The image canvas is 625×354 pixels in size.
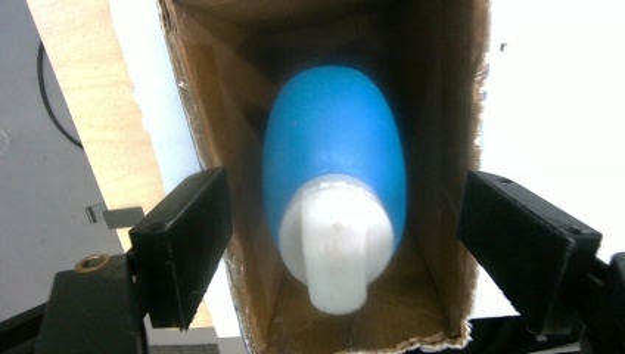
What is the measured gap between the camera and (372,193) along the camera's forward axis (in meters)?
0.092

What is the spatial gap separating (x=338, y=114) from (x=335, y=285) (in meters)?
0.055

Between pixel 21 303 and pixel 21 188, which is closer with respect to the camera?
pixel 21 188

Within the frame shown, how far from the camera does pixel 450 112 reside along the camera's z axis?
4.78 inches

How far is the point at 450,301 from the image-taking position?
139mm

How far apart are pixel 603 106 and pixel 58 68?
1.529 ft

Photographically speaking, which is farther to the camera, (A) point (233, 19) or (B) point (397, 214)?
(A) point (233, 19)

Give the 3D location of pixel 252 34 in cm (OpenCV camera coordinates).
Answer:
(-3.6, -8.6, 19.2)

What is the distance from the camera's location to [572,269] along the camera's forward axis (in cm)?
6.4

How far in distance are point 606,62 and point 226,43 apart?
28.3cm

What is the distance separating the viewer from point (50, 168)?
1.016 metres

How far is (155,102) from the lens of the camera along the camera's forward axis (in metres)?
0.279

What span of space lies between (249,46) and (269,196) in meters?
0.107

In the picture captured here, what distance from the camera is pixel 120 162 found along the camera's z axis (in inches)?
12.24

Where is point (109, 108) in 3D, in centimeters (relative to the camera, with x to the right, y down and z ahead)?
(-18.8, -6.4, 29.4)

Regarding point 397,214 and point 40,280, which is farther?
point 40,280

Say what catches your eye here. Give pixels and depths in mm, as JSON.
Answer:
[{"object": "white cap", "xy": [338, 255], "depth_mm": 81}, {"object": "bottle", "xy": [335, 148], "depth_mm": 102}, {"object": "box walls", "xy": [221, 148], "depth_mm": 125}]

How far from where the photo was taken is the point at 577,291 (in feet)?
0.216
